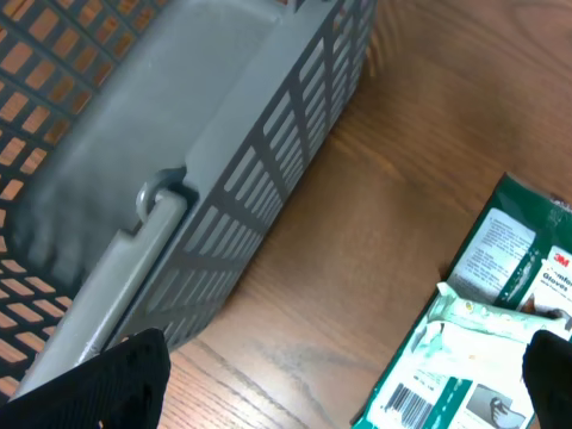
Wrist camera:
Question: If you had to point to where the green-and-white pack @ <539, 257> is, would you point right or left of centre?
Answer: right

Question: If this photo were printed as a transparency, would the grey basket @ <140, 149> appear on the right or left when viewed face-down?
Answer: right

